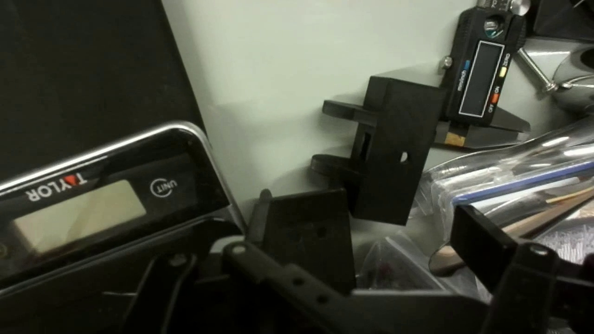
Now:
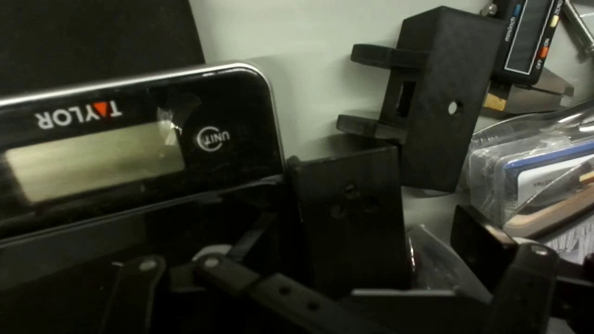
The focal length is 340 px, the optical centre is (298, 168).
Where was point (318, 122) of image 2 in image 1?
[299, 161]
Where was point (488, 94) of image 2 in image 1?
[448, 133]
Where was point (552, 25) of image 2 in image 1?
[501, 75]
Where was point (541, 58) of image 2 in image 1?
[492, 103]
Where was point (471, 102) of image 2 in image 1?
[418, 153]
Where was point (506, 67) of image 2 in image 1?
[460, 111]
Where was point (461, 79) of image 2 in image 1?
[409, 134]
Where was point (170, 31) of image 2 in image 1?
[173, 104]
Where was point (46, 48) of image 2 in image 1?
[82, 125]
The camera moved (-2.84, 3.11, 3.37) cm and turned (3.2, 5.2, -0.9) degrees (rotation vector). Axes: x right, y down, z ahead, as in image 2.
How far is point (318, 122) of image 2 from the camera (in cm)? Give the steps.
In image 1: (299, 161)
Lens distortion: small
Corrected for the turn = (299, 161) rotated by (-3.2, -5.2, 0.9) degrees = (268, 180)
Parallax in y = 180 − 122 = 58 px
Pixels from centre = 180 − 168 = 12 px
Depth = (focal length × move down − pixels from centre × move ahead) / parallax = (340 × 3.11 − 12 × 3.37) / 58 = (1057.4 − 40.44) / 58 = 1016.96 / 58 = 17.5 cm
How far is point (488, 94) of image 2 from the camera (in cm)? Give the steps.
In image 1: (448, 133)
Lens distortion: small
Corrected for the turn = (448, 133) rotated by (-3.2, -5.2, 0.9) degrees = (412, 155)
Parallax in x = 412 − 488 = -76 px
Pixels from centre = 412 − 298 = 114 px
Depth = (focal length × move right − pixels from centre × move ahead) / parallax = (340 × (-2.84) − 114 × 3.37) / (-76) = (-965.6 − 384.18) / (-76) = -1349.78 / (-76) = 17.8 cm
